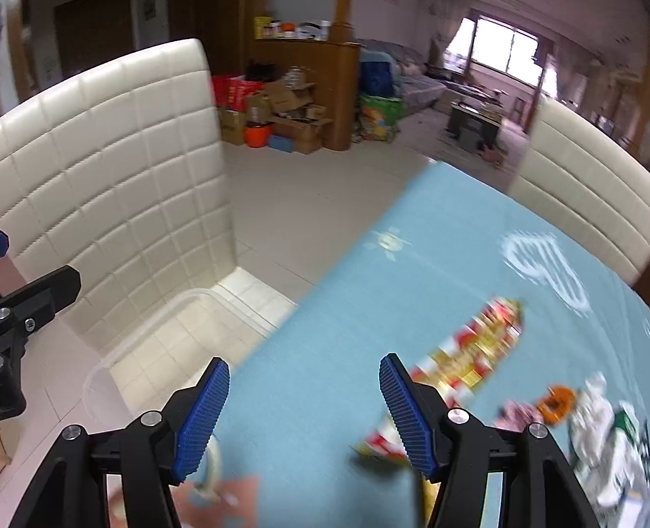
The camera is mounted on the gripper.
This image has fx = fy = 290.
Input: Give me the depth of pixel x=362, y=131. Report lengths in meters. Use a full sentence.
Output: The picture puts pixel x=362, y=131 at a depth of 2.36 m.
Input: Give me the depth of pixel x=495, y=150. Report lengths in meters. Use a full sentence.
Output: The picture puts pixel x=495, y=150 at a depth of 2.56 m.
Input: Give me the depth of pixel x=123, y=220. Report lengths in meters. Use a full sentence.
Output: The picture puts pixel x=123, y=220 at a depth of 0.37 m.
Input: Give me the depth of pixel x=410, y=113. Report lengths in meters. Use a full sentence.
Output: The picture puts pixel x=410, y=113 at a depth of 3.16 m.
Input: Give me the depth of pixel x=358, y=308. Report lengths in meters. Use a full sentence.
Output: The picture puts pixel x=358, y=308 at a depth of 0.24 m.
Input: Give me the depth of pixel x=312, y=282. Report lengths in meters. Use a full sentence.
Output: The picture puts pixel x=312, y=282 at a depth of 1.27 m.
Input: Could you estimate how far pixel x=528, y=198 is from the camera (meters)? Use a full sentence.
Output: The distance between the camera and pixel x=528, y=198 comes out to 0.49 m.
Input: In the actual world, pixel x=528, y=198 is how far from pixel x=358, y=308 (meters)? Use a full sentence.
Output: The straight-line distance between pixel x=528, y=198 and pixel x=358, y=308 is 0.50 m.
